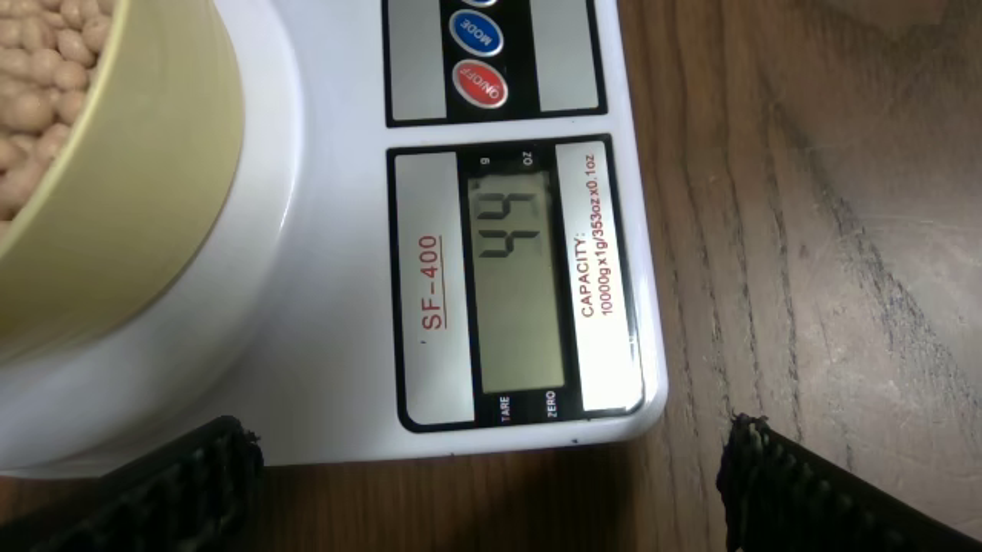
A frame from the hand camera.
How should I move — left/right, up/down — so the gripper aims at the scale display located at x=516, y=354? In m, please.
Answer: right: 0.006 m, up: 0.006 m
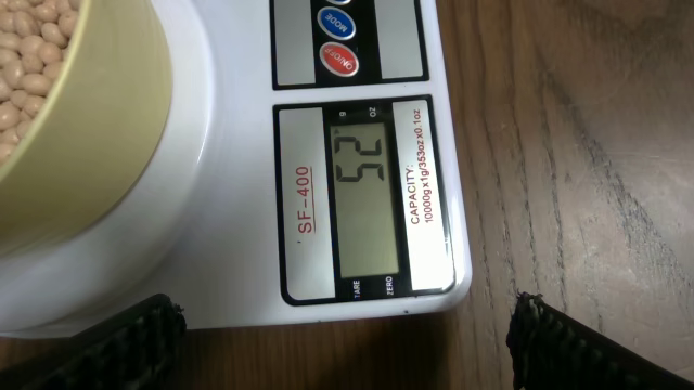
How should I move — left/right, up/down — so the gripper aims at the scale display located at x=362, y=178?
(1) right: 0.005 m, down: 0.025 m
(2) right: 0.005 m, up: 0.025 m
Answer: (2)
